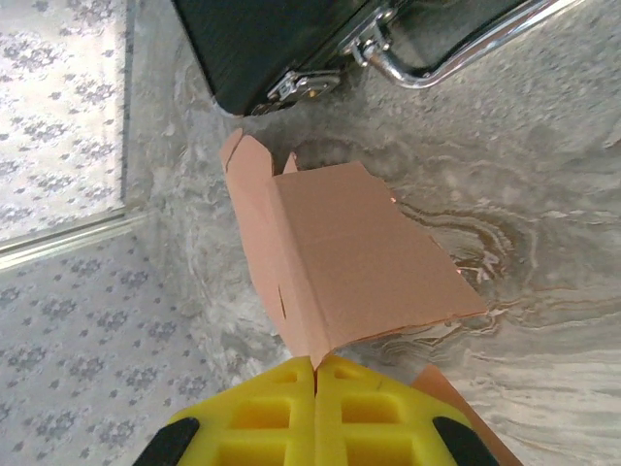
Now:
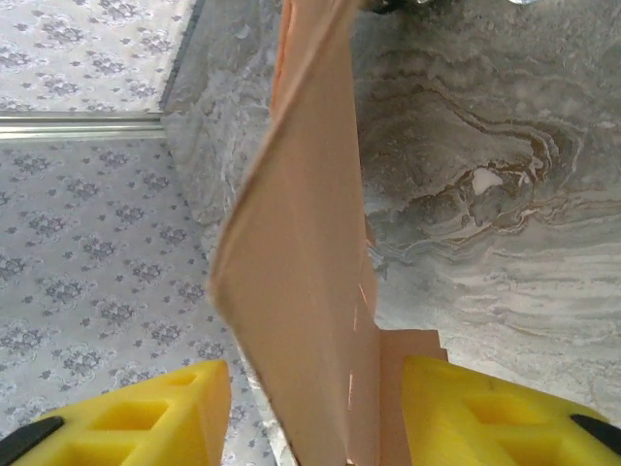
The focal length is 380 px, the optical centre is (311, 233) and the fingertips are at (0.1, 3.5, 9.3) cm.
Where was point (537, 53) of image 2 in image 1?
[455, 137]
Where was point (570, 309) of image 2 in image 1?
[576, 423]
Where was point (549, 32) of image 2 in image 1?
[462, 113]
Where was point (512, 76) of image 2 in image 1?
[437, 162]
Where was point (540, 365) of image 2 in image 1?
out of view
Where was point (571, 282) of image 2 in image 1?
[570, 392]
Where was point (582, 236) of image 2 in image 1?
[566, 341]
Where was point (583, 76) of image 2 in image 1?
[514, 160]
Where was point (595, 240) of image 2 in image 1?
[582, 346]
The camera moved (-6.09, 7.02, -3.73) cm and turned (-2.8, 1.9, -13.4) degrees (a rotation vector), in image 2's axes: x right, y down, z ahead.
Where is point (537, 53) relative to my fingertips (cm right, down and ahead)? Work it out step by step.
Match in image 1: (455, 137)
Lens distortion: small
Corrected for the turn = (455, 137) rotated by (2.8, -1.9, 13.4) degrees = (463, 153)
Parallax in y = 153 - 53 = 100 px
Pixels from centre = 153 - 233 = -80 px
Depth = (focal length · move down - pixels from centre · move ahead) / parallax = (380 · 7.02 - (-80) · (-3.73)) / 100 = (2667.6 - 298.4) / 100 = 2369.2 / 100 = 23.7 cm
Right of the camera = (x - centre x) · depth / focal length = (537 - 311) · 23.7 / 380 = 14.1 cm
Down from the camera = (y - centre y) · depth / focal length = (53 - 233) · 23.7 / 380 = -11.2 cm
Offset = (right, down, depth) - fingertips = (14.1, -11.2, 23.7) - (0.1, 3.5, 9.3) = (14.0, -14.7, 14.4) cm
Between the fingers? no
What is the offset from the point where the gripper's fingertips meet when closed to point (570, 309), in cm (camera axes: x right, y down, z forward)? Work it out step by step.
Match in image 1: (576, 423)
Lens distortion: small
Corrected for the turn = (576, 423) rotated by (2.8, -1.9, 13.4) degrees = (505, 449)
Parallax in y = 449 - 309 = 140 px
Pixels from centre = 449 - 233 = 216 px
Depth = (focal length · move down - pixels from centre · move ahead) / parallax = (380 · 7.02 - 216 · (-3.73)) / 140 = (2667.6 - (-805.68)) / 140 = 3473.28 / 140 = 24.8 cm
Right of the camera = (x - centre x) · depth / focal length = (570 - 311) · 24.8 / 380 = 16.9 cm
Down from the camera = (y - centre y) · depth / focal length = (309 - 233) · 24.8 / 380 = 5.0 cm
Offset = (right, down, depth) - fingertips = (16.9, 5.0, 24.8) - (0.1, 3.5, 9.3) = (16.8, 1.5, 15.5) cm
Between the fingers? no
